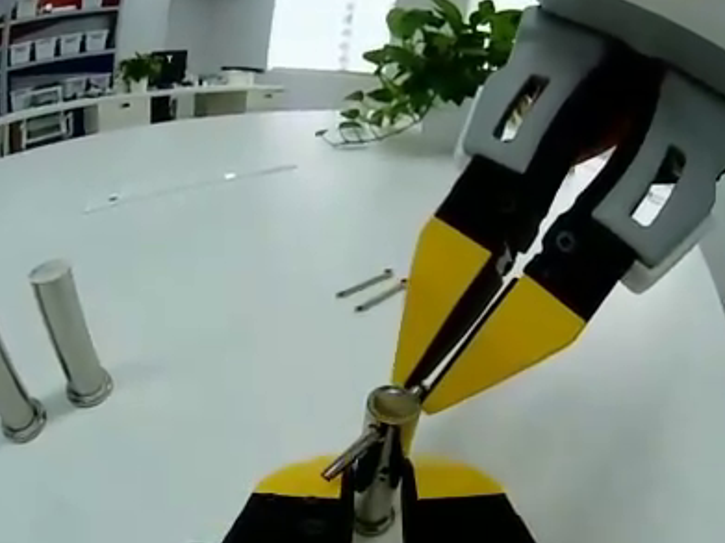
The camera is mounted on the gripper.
Prompt: Checking: how far is the point at (112, 480) from the point at (251, 215) in mm?
Response: 278 millimetres

Prompt: which is nearer, the point at (112, 480) or the point at (251, 215)
Response: the point at (112, 480)

Prompt: Taking 200 millimetres as the threshold, is the point at (271, 201) beyond it from the camera?
Response: yes

Prompt: What depth does the camera see the point at (375, 505) at in mm?
Response: 109 millimetres

Prompt: In three-dimensional space, how far apart are the point at (271, 434) and the point at (271, 201) in mm?
Response: 292 millimetres

Prompt: The point at (171, 345) and the point at (271, 434): which is further from the camera?
Response: the point at (171, 345)

Prompt: What distance is the point at (210, 434) from the camera at in mm?
Response: 144 millimetres

